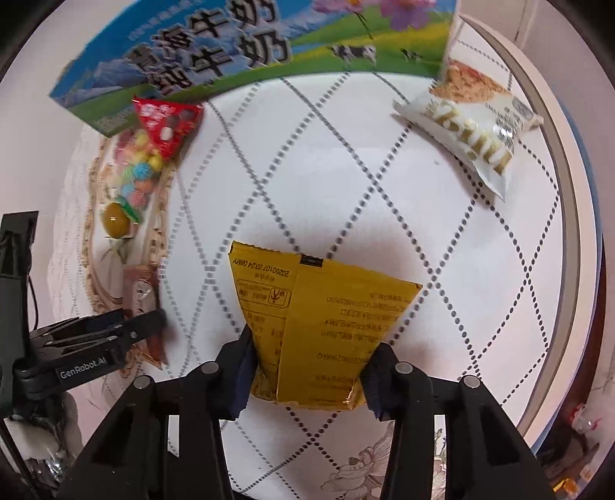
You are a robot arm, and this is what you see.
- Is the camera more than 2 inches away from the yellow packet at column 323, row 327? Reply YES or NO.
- YES
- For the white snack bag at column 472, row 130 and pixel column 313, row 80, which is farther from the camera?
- Pixel column 313, row 80
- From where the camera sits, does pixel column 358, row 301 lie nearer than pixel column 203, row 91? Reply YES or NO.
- YES
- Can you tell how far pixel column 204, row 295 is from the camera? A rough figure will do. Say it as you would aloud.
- Six inches
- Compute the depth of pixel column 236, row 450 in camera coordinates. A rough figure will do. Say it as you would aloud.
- Six inches
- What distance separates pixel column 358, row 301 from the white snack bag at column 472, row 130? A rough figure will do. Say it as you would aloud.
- Four inches
